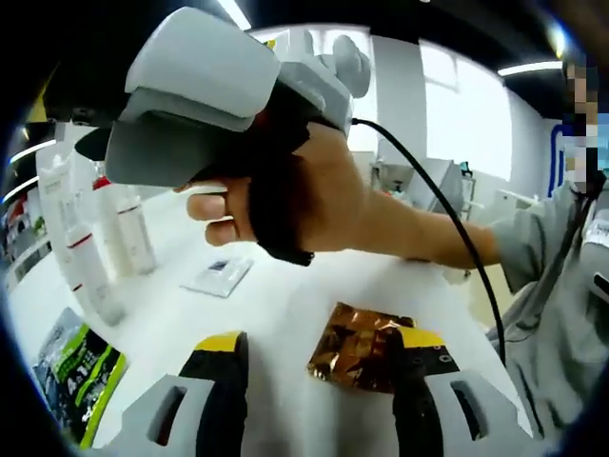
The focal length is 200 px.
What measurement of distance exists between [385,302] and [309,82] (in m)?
0.16

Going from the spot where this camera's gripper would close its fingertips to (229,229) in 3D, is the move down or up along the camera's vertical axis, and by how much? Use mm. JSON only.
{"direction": "up", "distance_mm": 57}

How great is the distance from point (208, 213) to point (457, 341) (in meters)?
0.18

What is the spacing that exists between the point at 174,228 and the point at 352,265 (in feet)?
1.13

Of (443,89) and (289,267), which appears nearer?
(289,267)

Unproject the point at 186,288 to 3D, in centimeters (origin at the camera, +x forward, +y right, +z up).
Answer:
(16.7, -12.7, -4.7)

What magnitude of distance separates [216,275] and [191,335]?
0.08 metres

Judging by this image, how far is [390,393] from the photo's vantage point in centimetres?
7.9

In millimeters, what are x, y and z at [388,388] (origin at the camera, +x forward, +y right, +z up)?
(79, 39, -77)

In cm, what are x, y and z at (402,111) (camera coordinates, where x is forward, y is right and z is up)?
(181.0, 101.5, 147.6)

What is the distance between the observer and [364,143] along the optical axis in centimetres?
202.2

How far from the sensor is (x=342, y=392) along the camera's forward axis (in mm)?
85

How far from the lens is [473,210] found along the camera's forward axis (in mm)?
1865

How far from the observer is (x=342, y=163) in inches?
4.07

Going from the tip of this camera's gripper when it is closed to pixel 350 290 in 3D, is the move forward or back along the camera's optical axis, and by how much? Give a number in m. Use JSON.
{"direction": "forward", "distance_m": 0.045}

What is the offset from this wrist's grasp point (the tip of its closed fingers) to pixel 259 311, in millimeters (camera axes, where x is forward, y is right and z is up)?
(21, -40, -5)

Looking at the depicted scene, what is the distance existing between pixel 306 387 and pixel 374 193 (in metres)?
0.13

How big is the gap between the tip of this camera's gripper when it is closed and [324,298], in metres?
0.04

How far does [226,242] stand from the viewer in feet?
0.39

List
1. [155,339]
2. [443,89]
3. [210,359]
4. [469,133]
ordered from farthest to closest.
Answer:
1. [469,133]
2. [443,89]
3. [155,339]
4. [210,359]

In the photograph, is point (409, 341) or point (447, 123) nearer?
point (409, 341)

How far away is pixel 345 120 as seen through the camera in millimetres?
98

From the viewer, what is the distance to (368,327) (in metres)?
0.11

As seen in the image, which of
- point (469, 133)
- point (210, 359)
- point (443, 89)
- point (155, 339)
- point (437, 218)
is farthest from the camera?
point (469, 133)

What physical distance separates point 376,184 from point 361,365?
2.11 m

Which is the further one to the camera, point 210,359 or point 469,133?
point 469,133

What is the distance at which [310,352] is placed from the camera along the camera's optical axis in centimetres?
11.2
